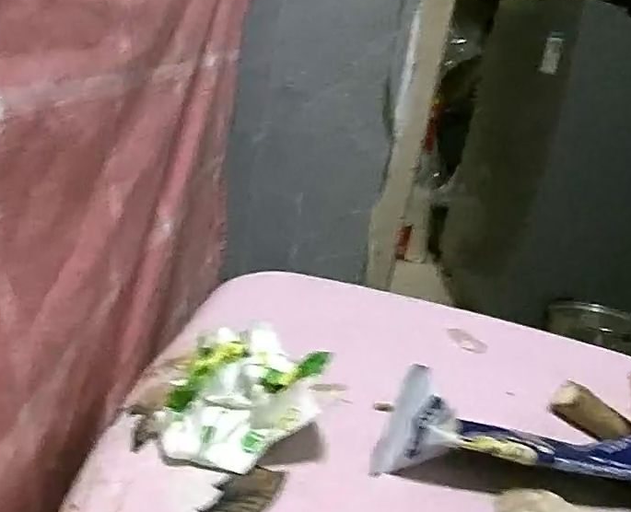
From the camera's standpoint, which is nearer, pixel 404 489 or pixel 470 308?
pixel 404 489

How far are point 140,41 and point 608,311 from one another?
112.9 cm

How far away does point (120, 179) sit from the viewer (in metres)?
0.259

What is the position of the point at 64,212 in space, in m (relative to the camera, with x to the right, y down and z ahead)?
(-0.094, -0.020, 0.200)

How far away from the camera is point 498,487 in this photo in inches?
8.21

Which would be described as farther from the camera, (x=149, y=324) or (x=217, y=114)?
(x=217, y=114)

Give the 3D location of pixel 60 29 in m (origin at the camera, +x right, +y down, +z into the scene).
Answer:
(-0.087, -0.084, 0.174)

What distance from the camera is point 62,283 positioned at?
0.664ft

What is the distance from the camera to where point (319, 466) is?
0.664 feet

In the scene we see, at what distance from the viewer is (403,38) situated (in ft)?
2.207

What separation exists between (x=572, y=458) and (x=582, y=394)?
70 mm

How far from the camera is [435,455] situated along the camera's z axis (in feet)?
0.670

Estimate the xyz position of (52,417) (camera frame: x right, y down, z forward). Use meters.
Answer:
(-0.101, 0.059, 0.193)

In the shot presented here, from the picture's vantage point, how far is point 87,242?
225mm

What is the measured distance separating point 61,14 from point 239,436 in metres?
0.166

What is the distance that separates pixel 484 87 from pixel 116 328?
1412 millimetres

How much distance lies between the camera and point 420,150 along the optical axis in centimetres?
73.9

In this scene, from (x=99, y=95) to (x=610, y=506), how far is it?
281 mm

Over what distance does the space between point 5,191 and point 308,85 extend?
0.579 metres

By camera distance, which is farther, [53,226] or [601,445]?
[601,445]

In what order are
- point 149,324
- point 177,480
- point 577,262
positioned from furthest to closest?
point 577,262 > point 149,324 > point 177,480

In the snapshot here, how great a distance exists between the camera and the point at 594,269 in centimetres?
117.9

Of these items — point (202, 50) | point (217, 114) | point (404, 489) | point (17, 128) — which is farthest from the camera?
point (217, 114)
